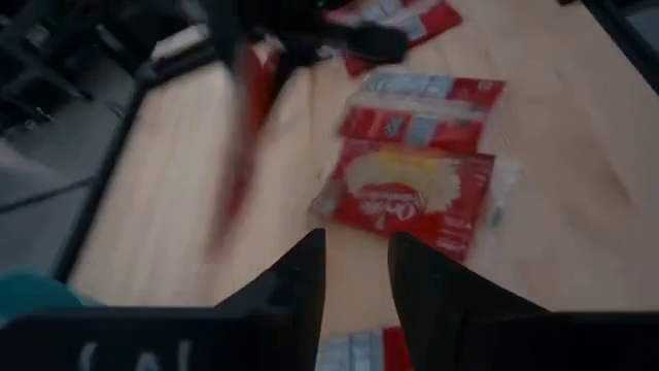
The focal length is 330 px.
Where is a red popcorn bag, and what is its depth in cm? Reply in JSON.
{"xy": [396, 189], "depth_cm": 31.4}
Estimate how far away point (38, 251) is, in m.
2.109
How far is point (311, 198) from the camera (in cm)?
36.5
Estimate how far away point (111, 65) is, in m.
3.252
